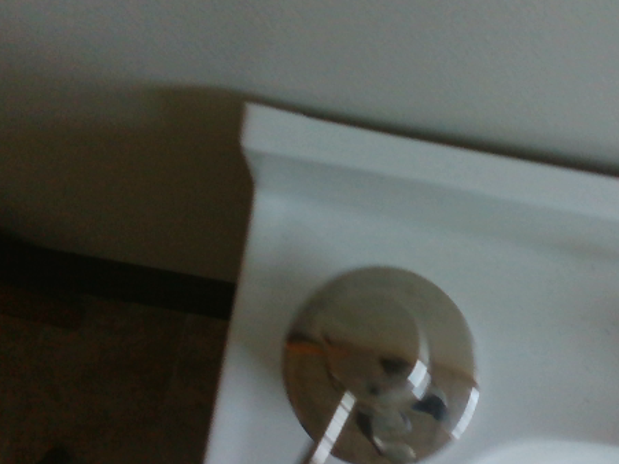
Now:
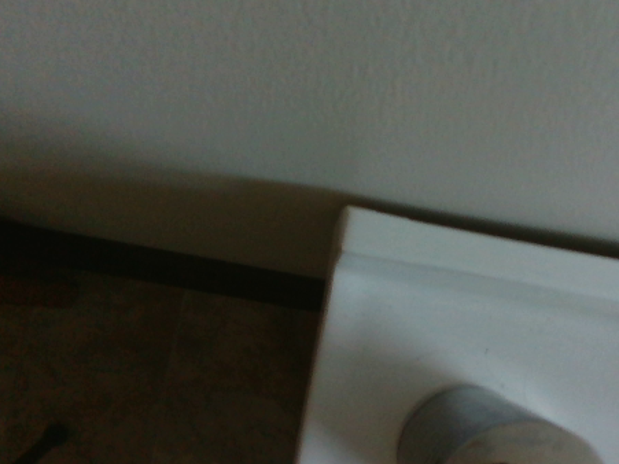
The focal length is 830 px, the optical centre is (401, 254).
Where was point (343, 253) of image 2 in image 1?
[251, 161]
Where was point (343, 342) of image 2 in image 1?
[263, 263]
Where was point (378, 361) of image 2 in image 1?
[294, 282]
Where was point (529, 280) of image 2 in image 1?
[422, 181]
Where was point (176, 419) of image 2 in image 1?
[175, 444]
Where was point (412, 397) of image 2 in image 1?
hidden
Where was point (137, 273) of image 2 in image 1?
[143, 298]
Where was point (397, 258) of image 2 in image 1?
[295, 159]
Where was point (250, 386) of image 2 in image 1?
hidden
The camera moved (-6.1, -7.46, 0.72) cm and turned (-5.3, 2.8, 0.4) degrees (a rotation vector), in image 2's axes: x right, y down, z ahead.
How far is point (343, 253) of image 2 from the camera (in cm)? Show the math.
In image 1: (251, 161)
Lens distortion: small
Without the rotation = (251, 161) rotated by (5.3, -2.8, -0.4) degrees = (205, 82)
Parallax in y = 82 − 253 = -171 px
Pixels from centre = 82 − 254 = -172 px
Depth = (focal length × move down − pixels from centre × move ahead) ÷ parallax = (830 × (-7.46) − (-172) × 0.72) ÷ (-171) = (-6191.8 − (-123.84)) ÷ (-171) = -6067.96 ÷ (-171) = 35.5 cm
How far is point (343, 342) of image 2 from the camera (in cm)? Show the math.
In image 1: (263, 263)
Lens distortion: small
Without the rotation = (263, 263) rotated by (5.3, -2.8, -0.4) degrees = (220, 187)
Parallax in y = 187 − 342 = -155 px
Pixels from centre = 187 − 254 = -67 px
Depth = (focal length × move down − pixels from centre × move ahead) ÷ parallax = (830 × (-7.46) − (-67) × 0.72) ÷ (-155) = (-6191.8 − (-48.24)) ÷ (-155) = -6143.56 ÷ (-155) = 39.6 cm
